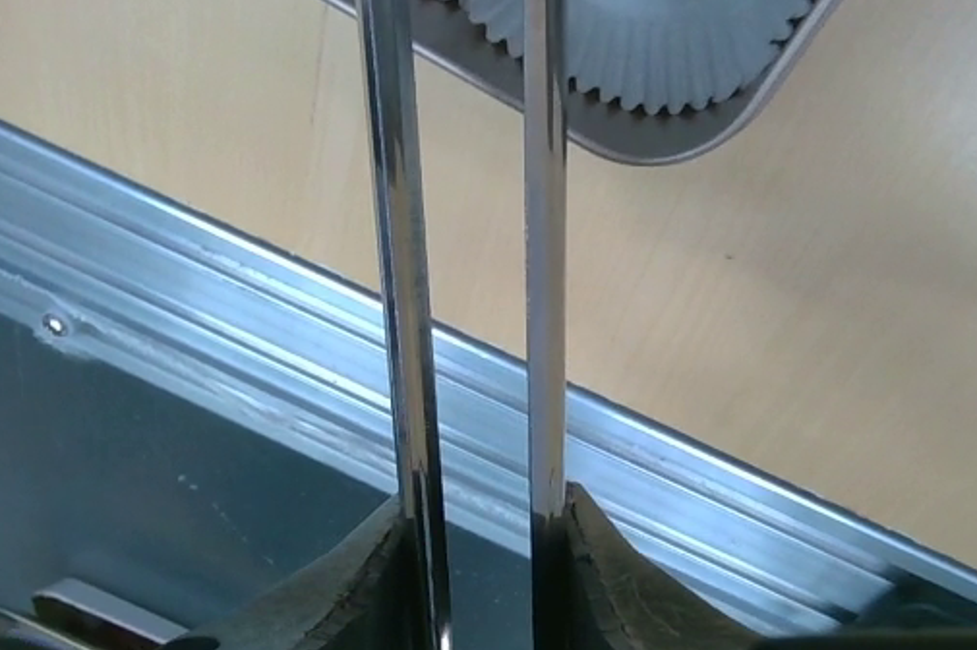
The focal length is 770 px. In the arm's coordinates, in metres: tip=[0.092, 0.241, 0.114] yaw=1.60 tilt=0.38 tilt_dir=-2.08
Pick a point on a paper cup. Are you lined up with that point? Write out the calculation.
Paper cup: pixel (670, 12)
Where the gripper would land: (599, 285)
Gap right in the picture: about 0.014 m
Gap up in the picture: about 0.074 m
Picture right, in the arm's axes = (cos(yaw), sin(yaw)) = (cos(1.60), sin(1.60)) = (-0.029, 1.000)
Picture up, in the arm's axes = (-sin(yaw), cos(yaw)) = (-1.000, -0.029)
Move = gap right * picture right + gap up * picture up = 0.014 * (-0.029, 1.000) + 0.074 * (-1.000, -0.029) = (-0.074, 0.012) m
Target = tip + move = (0.092, 0.241) + (-0.074, 0.012) = (0.018, 0.253) m
Distance to move = sqrt((-0.074)^2 + 0.012^2) = 0.075 m
Lined up (within 0.02 m)? 0.075 >= 0.02, so no
